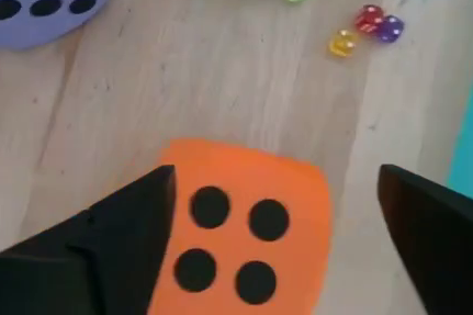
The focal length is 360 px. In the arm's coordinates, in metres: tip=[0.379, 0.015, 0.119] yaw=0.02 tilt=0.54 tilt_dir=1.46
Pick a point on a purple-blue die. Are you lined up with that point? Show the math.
Purple-blue die: pixel (390, 30)
Going straight down, the gripper lands at: (257, 180)
Offset right in the image ≈ 0.096 m
Offset up in the image ≈ 0.099 m
Image right, in the arm's axes = (cos(yaw), sin(yaw)) = (cos(0.02), sin(0.02)) = (1.000, 0.020)
Image up, in the arm's axes = (-sin(yaw), cos(yaw)) = (-0.020, 1.000)
Move = offset right × image right + offset up × image up = 0.096 × (1.000, 0.020) + 0.099 × (-0.020, 1.000) = (0.094, 0.101) m
New position = tip + move = (0.379, 0.015) + (0.094, 0.101) = (0.473, 0.116) m
Length of the move = √(0.094² + 0.101²) = 0.138 m
Lined up (within 0.02 m)? 0.138 ≥ 0.02, so no
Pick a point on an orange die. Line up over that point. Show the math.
Orange die: pixel (266, 233)
Going straight down, the gripper lands at: (257, 180)
Offset right in the image ≈ 0.004 m
Offset up in the image ≈ -0.022 m
Image right, in the arm's axes = (cos(yaw), sin(yaw)) = (cos(0.02), sin(0.02)) = (1.000, 0.020)
Image up, in the arm's axes = (-sin(yaw), cos(yaw)) = (-0.020, 1.000)
Move = offset right × image right + offset up × image up = 0.004 × (1.000, 0.020) + (-0.022) × (-0.020, 1.000) = (0.004, -0.022) m
New position = tip + move = (0.379, 0.015) + (0.004, -0.022) = (0.383, -0.007) m
Length of the move = √(0.004² + (-0.022)²) = 0.022 m
Lined up before the move (within 0.02 m)? 0.022 ≥ 0.02, so no
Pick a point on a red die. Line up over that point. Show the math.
Red die: pixel (370, 17)
Going straight down, the gripper lands at: (257, 180)
Offset right in the image ≈ 0.082 m
Offset up in the image ≈ 0.107 m
Image right, in the arm's axes = (cos(yaw), sin(yaw)) = (cos(0.02), sin(0.02)) = (1.000, 0.020)
Image up, in the arm's axes = (-sin(yaw), cos(yaw)) = (-0.020, 1.000)
Move = offset right × image right + offset up × image up = 0.082 × (1.000, 0.020) + 0.107 × (-0.020, 1.000) = (0.080, 0.109) m
New position = tip + move = (0.379, 0.015) + (0.080, 0.109) = (0.459, 0.124) m
Length of the move = √(0.080² + 0.109²) = 0.135 m
Lined up before the move (within 0.02 m)? 0.135 ≥ 0.02, so no
